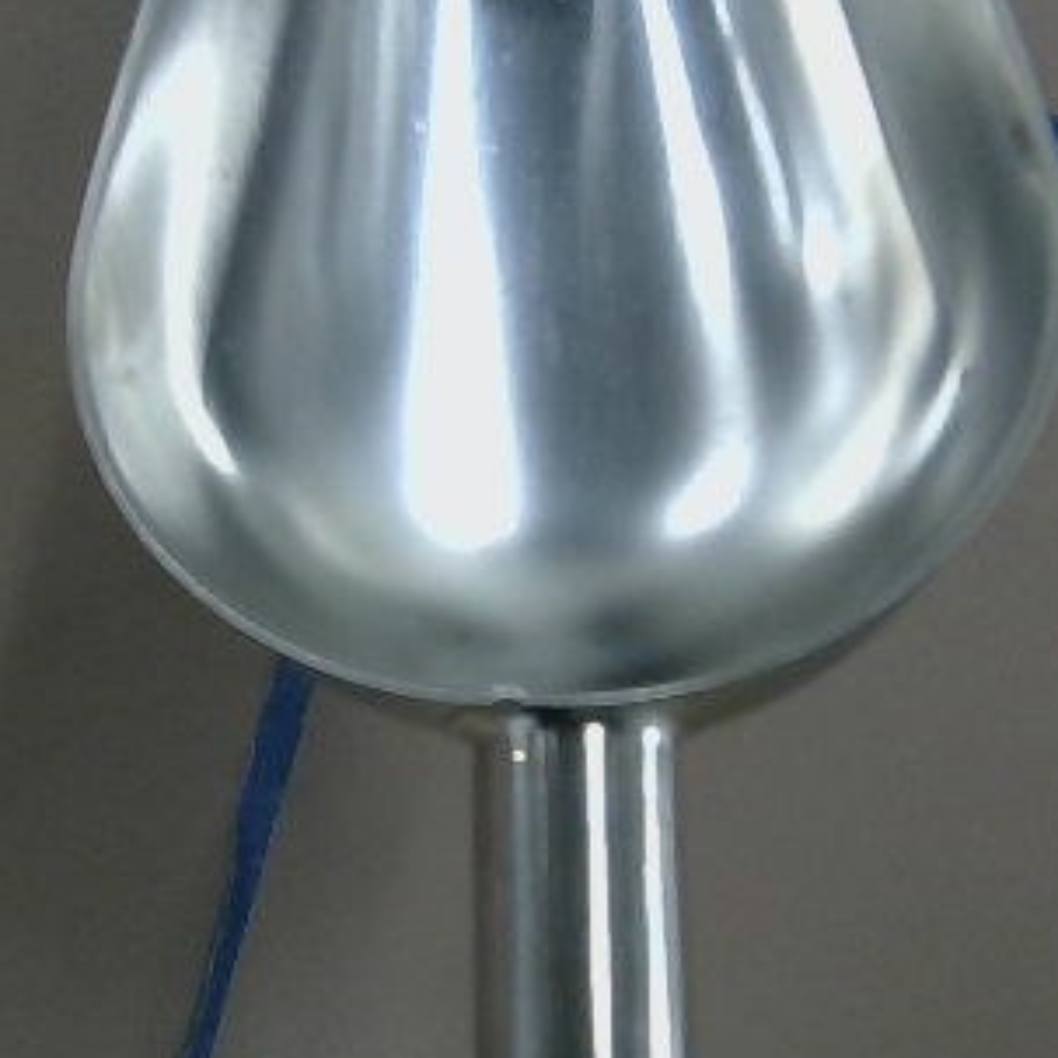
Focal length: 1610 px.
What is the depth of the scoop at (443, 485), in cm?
17.3
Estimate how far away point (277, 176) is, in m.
0.19
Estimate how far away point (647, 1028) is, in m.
0.13
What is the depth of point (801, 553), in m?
0.17
